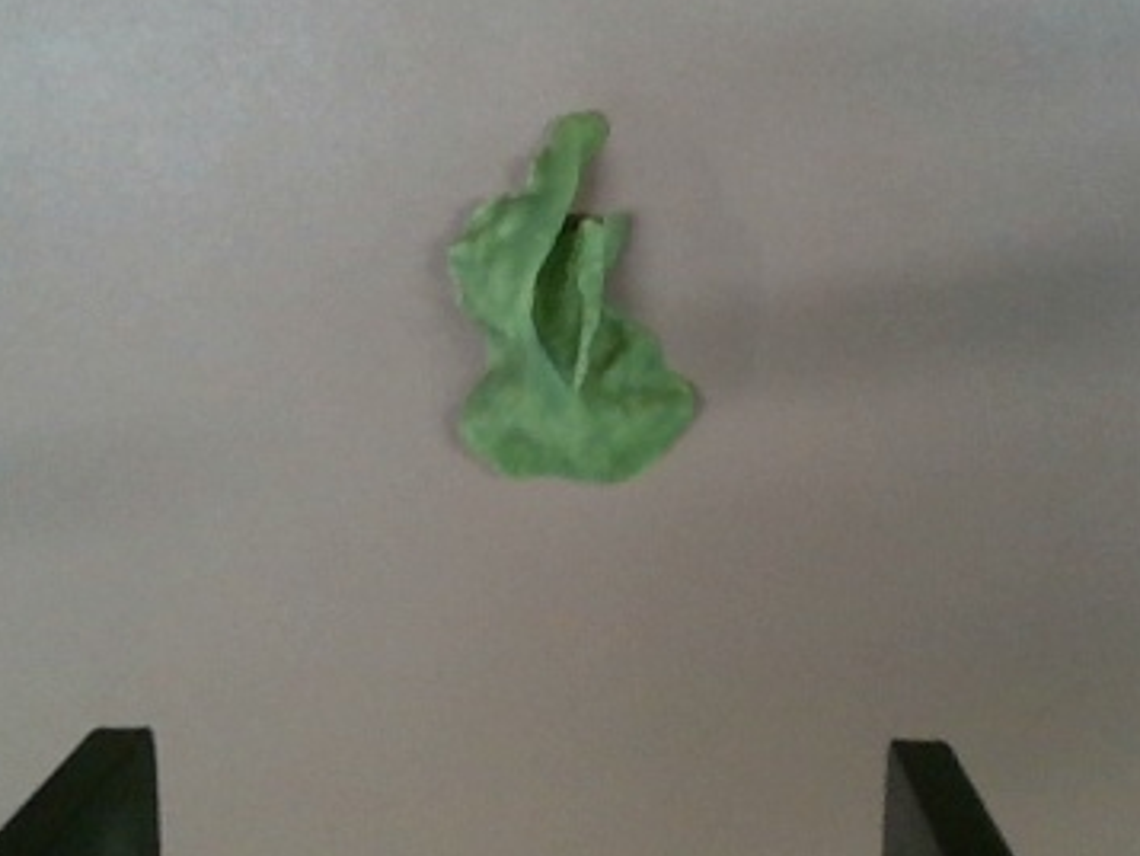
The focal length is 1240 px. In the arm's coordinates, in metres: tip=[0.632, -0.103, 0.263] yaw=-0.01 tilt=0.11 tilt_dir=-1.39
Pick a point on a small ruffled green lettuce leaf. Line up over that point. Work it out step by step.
Small ruffled green lettuce leaf: at (579, 397)
Spot straight below the gripper: (553, 394)
Error right in the image ~ 0.009 m
Error up in the image ~ -0.002 m
Image right, in the arm's axes = (cos(yaw), sin(yaw)) = (cos(-0.01), sin(-0.01)) = (1.000, -0.010)
Image up, in the arm's axes = (-sin(yaw), cos(yaw)) = (0.010, 1.000)
Move = error right * image right + error up * image up = 0.009 * (1.000, -0.010) + (-0.002) * (0.010, 1.000) = (0.009, -0.002) m
New position = tip + move = (0.632, -0.103) + (0.009, -0.002) = (0.641, -0.105) m
Length of the move = sqrt(0.009**2 + (-0.002)**2) = 0.009 m
Lined up already (within 0.02 m)? 0.009 < 0.02, so yes
